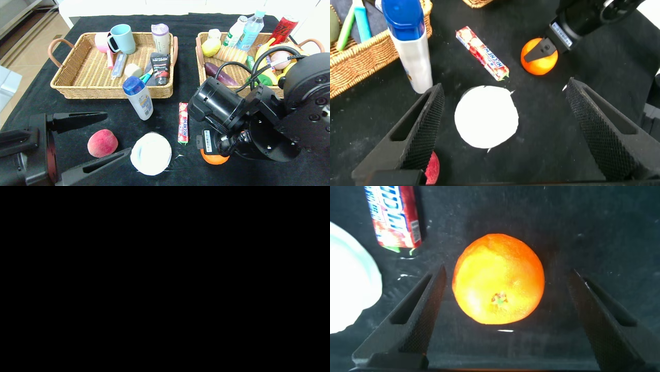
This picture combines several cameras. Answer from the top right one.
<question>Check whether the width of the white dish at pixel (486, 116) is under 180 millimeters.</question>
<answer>Yes</answer>
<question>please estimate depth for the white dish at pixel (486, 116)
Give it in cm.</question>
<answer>Maybe 27.0 centimeters.</answer>
